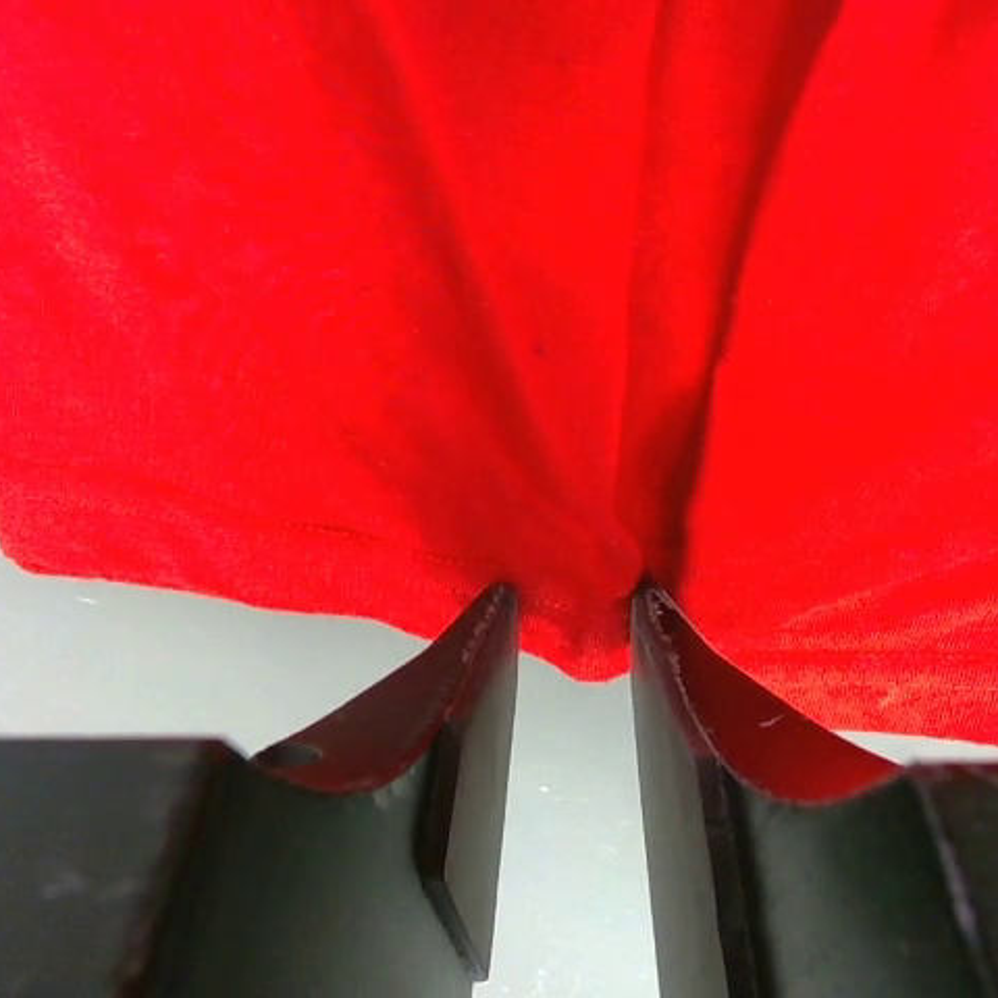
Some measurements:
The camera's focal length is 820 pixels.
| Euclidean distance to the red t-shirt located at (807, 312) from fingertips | 7 cm |
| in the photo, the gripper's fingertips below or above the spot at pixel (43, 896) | above |
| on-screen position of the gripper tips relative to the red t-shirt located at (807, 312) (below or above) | below |
